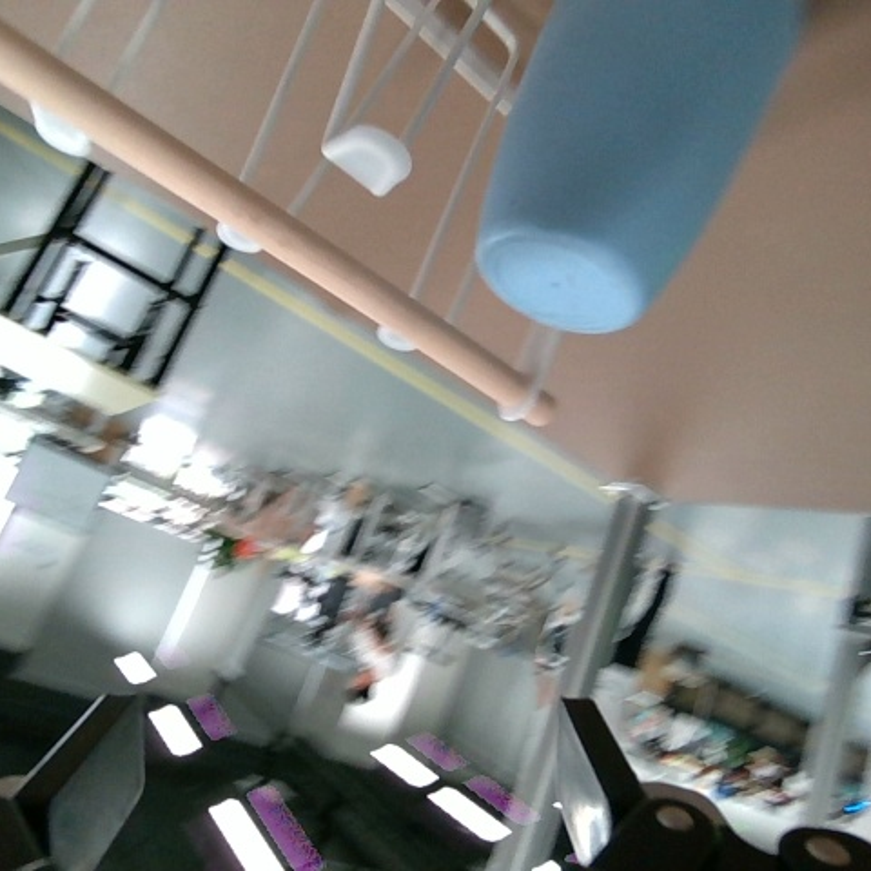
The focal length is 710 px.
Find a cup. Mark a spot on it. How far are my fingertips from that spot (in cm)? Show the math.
Where the fingertips would meet: at (353, 709), depth ≈ 16.4 cm
Cup: at (637, 153), depth ≈ 20.4 cm
Ahead = object depth - fingertip depth = 20.4 - 16.4 = 4.0 cm
Right of the fingertips ≈ 8.0 cm
Down from the fingertips ≈ -14.7 cm
Straight-line distance = sqrt(ahead^2 + right^2 + down^2) = sqrt(4.0^2 + 8.0^2 + (-14.7)^2) = 17.2 cm
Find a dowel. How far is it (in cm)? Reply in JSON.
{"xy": [231, 218], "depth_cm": 21.3}
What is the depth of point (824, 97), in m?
0.287
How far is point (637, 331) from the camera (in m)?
0.526
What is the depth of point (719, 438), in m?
0.658
